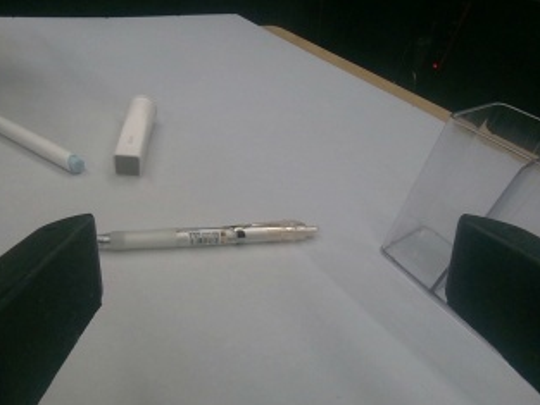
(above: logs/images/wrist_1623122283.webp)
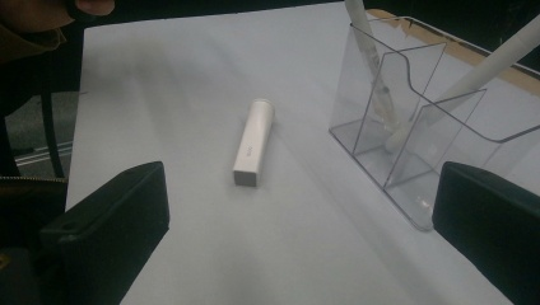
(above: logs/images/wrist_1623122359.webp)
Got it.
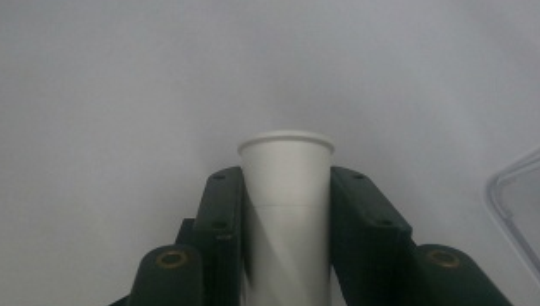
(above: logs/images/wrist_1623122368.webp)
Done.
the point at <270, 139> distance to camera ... 8.1 centimetres
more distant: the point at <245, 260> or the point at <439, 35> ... the point at <439, 35>
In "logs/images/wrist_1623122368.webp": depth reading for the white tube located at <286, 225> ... 7.6 centimetres
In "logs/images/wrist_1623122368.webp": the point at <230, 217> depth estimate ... 6.9 centimetres
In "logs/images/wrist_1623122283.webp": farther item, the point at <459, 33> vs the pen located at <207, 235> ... the point at <459, 33>
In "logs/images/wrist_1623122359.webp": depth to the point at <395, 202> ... 21.0 centimetres
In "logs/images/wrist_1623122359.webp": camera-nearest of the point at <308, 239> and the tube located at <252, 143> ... the point at <308, 239>
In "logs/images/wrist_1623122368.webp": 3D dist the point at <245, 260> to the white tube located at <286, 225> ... 1.2 centimetres
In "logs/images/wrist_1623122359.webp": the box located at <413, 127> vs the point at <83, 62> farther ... the point at <83, 62>
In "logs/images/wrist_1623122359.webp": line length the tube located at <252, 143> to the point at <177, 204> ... 7.4 centimetres
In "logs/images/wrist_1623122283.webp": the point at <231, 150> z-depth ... 32.8 centimetres
